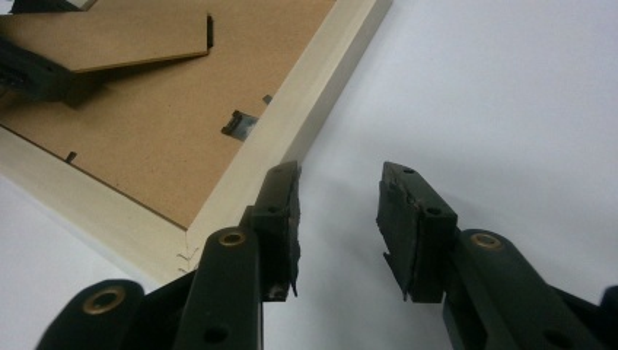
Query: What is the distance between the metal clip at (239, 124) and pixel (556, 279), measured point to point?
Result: 14.7 cm.
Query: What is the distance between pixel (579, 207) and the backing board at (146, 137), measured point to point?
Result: 20.3 cm.
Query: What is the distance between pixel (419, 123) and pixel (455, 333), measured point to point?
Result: 10.8 cm.
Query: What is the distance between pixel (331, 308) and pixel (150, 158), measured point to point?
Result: 11.8 cm.
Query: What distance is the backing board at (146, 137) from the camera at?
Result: 17.3 cm.
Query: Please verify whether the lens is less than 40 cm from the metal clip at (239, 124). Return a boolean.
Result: True
